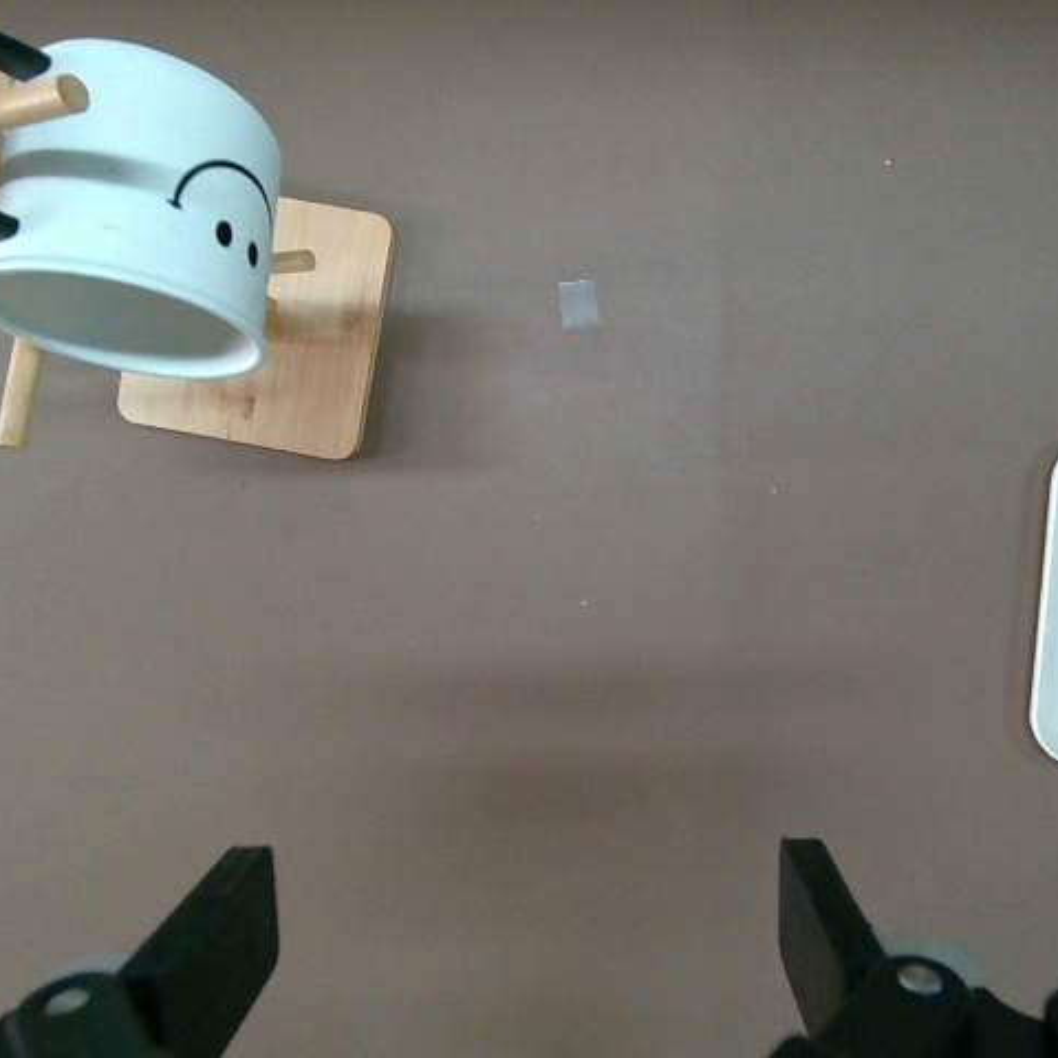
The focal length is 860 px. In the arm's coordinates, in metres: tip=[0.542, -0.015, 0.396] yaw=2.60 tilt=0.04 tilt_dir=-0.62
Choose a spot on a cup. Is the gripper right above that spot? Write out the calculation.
Cup: at (126, 221)
Where the gripper would land: (596, 581)
Offset right in the image ≈ -0.140 m
Offset up in the image ≈ 0.157 m
Image right, in the arm's axes = (cos(yaw), sin(yaw)) = (cos(2.60), sin(2.60)) = (-0.857, 0.516)
Image up, in the arm's axes = (-sin(yaw), cos(yaw)) = (-0.516, -0.857)
Move = offset right * image right + offset up * image up = -0.140 * (-0.857, 0.516) + 0.157 * (-0.516, -0.857) = (0.039, -0.207) m
Goal = tip + move = (0.542, -0.015) + (0.039, -0.207) = (0.581, -0.222) m
Length of the move = sqrt(0.039^2 + (-0.207)^2) = 0.211 m
Lined up (within 0.02 m)? 0.211 >= 0.02, so no
